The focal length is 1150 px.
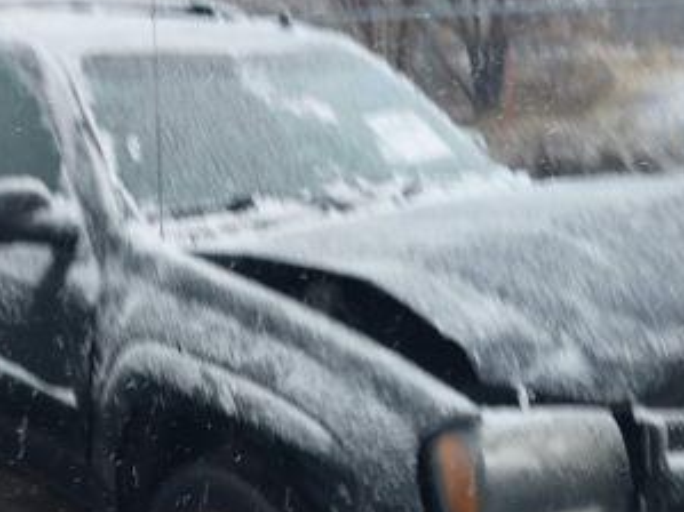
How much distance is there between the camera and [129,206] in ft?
10.4

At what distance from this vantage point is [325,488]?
2496mm

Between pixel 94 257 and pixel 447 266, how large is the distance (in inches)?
40.1

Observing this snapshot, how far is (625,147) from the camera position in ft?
31.4

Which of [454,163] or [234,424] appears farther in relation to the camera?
[454,163]

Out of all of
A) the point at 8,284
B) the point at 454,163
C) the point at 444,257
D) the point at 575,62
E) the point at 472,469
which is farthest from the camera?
the point at 575,62

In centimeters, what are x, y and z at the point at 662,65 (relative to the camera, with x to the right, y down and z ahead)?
(250, -150, 957)

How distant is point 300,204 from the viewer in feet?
11.3

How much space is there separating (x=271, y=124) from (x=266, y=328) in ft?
3.95

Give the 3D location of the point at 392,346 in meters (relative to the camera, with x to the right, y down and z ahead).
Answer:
(0.11, 0.21, 2.64)

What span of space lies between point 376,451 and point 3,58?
6.53 feet

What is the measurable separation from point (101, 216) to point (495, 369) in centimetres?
126

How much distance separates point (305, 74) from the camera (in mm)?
4080

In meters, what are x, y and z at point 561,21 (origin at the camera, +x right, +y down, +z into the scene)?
(1.93, -2.08, 10.71)

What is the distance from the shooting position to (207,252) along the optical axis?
2951mm

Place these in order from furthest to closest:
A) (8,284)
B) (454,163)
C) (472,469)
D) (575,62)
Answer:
(575,62), (454,163), (8,284), (472,469)

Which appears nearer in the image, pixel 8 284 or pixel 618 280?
pixel 618 280

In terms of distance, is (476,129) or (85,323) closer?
(85,323)

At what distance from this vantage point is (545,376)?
2.52 meters

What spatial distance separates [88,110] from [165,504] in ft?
3.94

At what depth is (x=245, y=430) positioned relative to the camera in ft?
8.69

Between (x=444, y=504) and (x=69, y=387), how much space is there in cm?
133

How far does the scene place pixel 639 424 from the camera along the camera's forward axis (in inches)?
100
